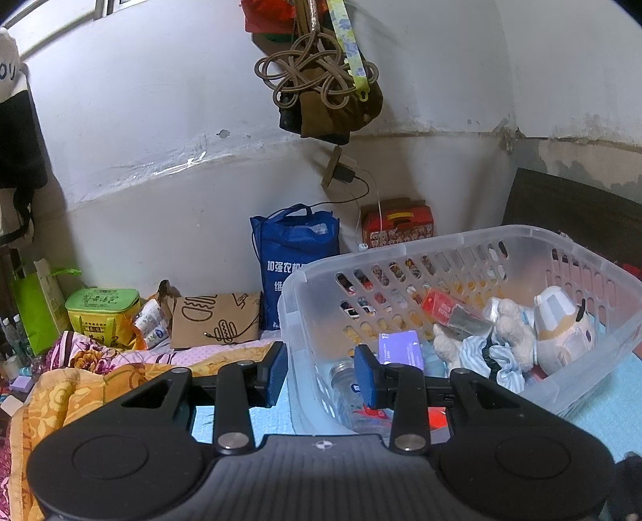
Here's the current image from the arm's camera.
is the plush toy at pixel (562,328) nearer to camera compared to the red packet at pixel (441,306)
Yep.
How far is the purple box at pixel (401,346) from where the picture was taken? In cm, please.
25.7 cm.
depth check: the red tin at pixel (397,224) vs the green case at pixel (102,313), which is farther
The red tin.
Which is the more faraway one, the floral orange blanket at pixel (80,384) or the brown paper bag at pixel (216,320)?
The brown paper bag.
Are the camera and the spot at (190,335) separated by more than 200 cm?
Nope.
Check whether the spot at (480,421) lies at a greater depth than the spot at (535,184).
Nope.
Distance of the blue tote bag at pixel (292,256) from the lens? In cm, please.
85.3 cm.
